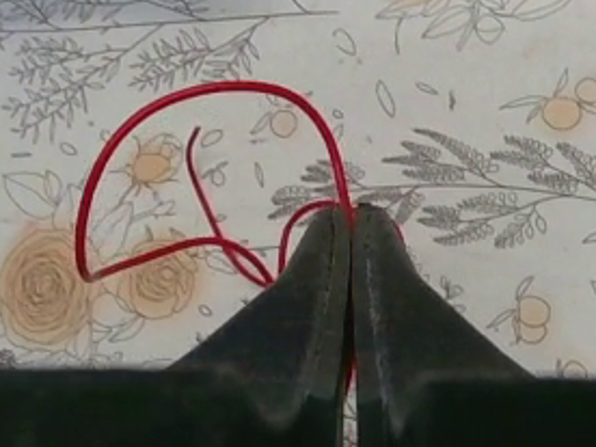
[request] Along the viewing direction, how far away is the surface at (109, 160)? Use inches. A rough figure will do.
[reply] about 12 in
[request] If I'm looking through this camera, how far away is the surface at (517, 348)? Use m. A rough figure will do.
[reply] about 0.25 m
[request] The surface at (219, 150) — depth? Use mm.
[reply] about 285 mm
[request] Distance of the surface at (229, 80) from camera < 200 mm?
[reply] no
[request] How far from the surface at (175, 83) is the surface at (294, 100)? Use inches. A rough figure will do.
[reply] about 2 in
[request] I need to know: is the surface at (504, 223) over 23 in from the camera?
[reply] no
